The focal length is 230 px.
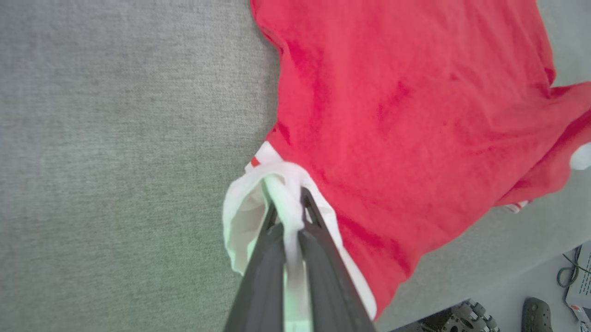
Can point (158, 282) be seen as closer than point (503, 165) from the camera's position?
Yes

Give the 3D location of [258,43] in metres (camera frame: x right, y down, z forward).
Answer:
(-0.020, -0.065, 0.128)

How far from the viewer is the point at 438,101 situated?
148 millimetres

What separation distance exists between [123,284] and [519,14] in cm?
35.5

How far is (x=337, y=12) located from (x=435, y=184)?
0.402 feet

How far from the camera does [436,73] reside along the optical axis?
5.98 inches

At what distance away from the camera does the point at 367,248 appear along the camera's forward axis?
0.433 feet

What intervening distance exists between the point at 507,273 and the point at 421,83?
7.70 inches

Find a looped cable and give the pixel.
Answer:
[565, 276]

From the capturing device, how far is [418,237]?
13.6 cm

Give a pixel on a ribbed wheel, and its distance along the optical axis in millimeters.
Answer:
(462, 313), 450 millimeters

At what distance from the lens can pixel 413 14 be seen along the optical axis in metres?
0.152

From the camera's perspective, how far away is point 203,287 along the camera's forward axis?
12.2cm

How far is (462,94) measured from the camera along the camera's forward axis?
0.154 m

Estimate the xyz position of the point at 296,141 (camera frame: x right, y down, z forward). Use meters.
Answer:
(0.001, -0.009, 0.119)

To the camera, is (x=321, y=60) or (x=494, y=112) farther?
(x=494, y=112)

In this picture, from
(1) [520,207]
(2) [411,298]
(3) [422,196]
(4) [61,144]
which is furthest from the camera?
(1) [520,207]

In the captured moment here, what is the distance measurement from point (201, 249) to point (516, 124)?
0.779ft

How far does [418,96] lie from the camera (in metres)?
0.144
